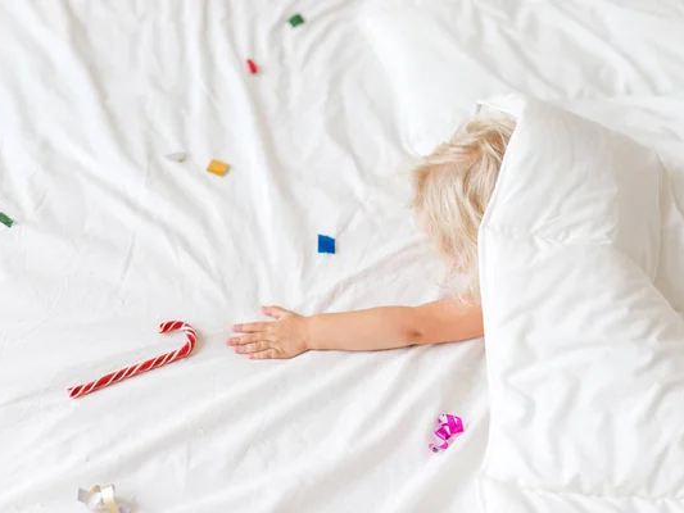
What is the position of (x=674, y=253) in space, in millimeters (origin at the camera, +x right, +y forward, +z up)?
(452, 1010, 4)

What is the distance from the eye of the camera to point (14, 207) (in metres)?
1.17

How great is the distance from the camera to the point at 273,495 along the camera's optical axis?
871 mm

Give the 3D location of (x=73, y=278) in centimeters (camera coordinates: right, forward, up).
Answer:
(-39, 109, -3)

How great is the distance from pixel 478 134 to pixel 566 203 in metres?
0.20

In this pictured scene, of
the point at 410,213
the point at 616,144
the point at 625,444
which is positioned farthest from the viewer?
the point at 410,213

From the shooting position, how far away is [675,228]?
40.1 inches

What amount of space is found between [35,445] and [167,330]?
223 mm

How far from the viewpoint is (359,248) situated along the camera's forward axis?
1.16 meters

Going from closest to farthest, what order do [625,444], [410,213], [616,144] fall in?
[625,444] < [616,144] < [410,213]

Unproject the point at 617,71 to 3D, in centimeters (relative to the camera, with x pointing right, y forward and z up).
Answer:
(50, 134, 33)

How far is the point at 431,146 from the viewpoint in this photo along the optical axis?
1.26m

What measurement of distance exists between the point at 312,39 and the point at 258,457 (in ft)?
2.82

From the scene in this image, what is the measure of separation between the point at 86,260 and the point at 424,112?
0.61m

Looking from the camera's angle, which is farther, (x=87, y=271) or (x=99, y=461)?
(x=87, y=271)

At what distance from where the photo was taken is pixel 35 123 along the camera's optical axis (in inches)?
50.8

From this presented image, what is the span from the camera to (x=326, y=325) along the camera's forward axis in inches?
41.1

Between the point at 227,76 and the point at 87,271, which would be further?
the point at 227,76

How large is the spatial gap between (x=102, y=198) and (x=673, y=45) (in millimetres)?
1029

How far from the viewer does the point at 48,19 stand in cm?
143

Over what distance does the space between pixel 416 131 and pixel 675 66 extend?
473mm

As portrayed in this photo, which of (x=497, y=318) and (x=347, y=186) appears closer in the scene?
(x=497, y=318)

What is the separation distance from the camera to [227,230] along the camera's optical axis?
117 centimetres
